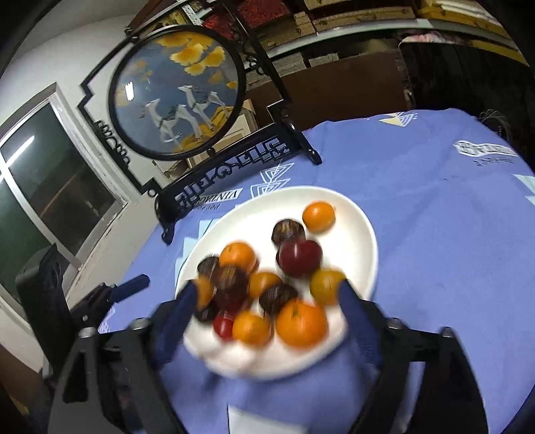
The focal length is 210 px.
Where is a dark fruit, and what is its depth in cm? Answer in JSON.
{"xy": [274, 299], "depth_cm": 17.6}
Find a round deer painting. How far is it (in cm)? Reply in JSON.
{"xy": [177, 89], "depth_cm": 31.4}
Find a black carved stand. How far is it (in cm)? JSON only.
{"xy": [279, 139], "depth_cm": 42.6}
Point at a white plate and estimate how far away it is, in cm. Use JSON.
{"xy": [350, 243], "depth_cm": 21.4}
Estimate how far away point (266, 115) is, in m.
1.054
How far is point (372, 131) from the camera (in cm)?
38.5
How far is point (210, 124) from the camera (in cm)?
37.4
